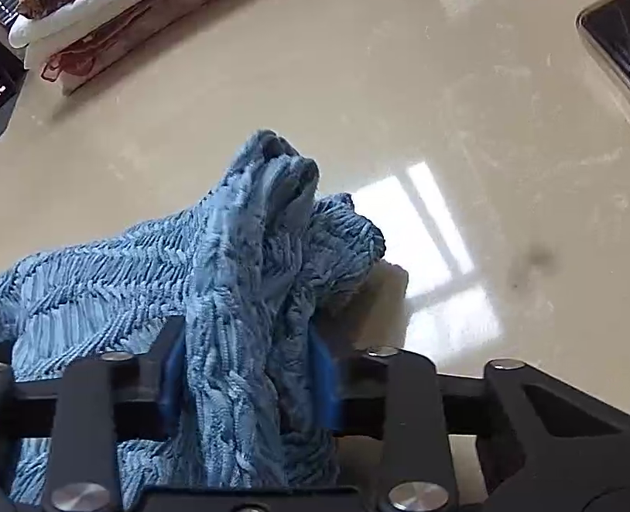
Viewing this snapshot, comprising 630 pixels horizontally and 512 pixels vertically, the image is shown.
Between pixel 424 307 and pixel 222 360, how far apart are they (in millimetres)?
73

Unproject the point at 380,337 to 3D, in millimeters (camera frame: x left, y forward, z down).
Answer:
(-19, 163, 23)

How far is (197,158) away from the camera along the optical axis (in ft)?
0.925

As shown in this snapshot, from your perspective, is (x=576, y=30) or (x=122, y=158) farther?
(x=122, y=158)

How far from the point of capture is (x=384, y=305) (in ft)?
0.559

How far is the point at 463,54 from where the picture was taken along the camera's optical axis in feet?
0.732

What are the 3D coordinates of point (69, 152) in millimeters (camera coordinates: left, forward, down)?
(179, 389, -74)

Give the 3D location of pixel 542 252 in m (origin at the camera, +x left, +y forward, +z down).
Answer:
(-0.064, 0.153, 0.000)

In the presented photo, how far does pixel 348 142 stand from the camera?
0.228 m

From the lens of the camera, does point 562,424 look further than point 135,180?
No

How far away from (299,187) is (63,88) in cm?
42.7

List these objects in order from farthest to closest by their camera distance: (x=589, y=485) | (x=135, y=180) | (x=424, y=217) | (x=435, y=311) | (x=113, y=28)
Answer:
(x=113, y=28)
(x=135, y=180)
(x=424, y=217)
(x=435, y=311)
(x=589, y=485)

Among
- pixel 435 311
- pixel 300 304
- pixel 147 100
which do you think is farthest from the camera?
pixel 147 100

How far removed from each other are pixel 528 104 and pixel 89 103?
0.366 meters

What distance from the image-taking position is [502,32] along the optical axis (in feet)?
0.719

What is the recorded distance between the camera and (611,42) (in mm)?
168

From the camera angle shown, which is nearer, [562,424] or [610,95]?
[562,424]

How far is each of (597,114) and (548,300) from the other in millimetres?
69

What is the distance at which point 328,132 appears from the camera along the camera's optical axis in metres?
0.238

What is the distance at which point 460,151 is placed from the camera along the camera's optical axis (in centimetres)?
19.3

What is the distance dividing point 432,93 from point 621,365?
0.135 metres

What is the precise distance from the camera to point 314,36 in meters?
0.300

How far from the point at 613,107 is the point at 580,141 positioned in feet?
0.060
